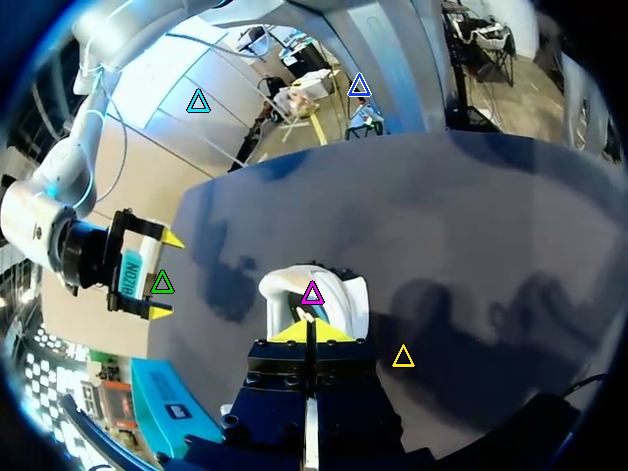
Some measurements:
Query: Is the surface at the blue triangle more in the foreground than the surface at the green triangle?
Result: yes
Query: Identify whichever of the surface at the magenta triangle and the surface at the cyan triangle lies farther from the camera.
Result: the surface at the cyan triangle
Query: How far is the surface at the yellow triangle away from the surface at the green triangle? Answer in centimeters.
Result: approximately 82.4 centimeters
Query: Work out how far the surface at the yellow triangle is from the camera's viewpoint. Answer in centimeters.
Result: approximately 19.3 centimeters
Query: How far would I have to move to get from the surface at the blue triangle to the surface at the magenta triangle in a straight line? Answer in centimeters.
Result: approximately 67.4 centimeters
